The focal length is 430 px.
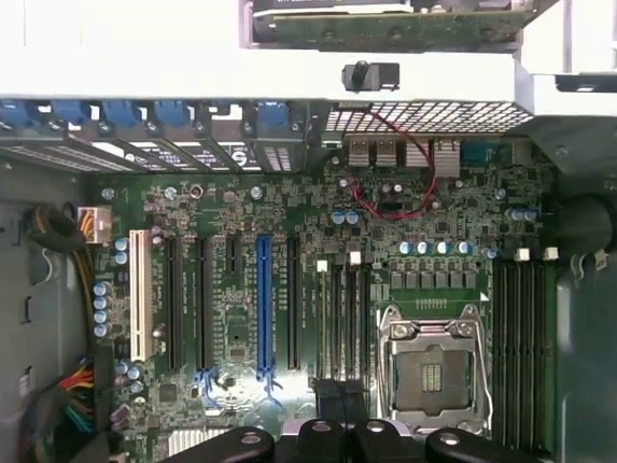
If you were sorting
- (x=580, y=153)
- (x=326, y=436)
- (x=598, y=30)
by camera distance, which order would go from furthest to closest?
1. (x=598, y=30)
2. (x=580, y=153)
3. (x=326, y=436)

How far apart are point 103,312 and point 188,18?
0.705ft

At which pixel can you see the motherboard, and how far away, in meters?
(235, 295), 0.294 meters

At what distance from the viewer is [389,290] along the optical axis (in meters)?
0.295

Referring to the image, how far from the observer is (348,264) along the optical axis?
0.957 ft

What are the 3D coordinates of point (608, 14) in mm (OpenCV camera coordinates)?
(231, -167, 318)

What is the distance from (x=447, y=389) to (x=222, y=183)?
21.3cm

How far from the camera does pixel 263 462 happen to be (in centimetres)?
8.9

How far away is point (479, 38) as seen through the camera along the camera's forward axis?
26.0 cm

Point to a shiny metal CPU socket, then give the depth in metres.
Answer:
(434,370), 0.293 metres

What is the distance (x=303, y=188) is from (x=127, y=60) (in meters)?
0.166

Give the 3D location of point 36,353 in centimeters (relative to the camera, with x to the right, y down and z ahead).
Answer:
(-15.4, 6.9, 24.0)

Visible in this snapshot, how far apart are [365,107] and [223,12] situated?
7.85 inches

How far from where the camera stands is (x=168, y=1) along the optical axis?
1.006ft

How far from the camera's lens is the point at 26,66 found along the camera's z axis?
14.0 cm

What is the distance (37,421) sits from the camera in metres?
0.225

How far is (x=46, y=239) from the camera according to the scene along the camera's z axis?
0.754ft

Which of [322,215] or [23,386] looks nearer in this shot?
[23,386]

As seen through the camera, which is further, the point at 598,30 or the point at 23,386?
the point at 598,30
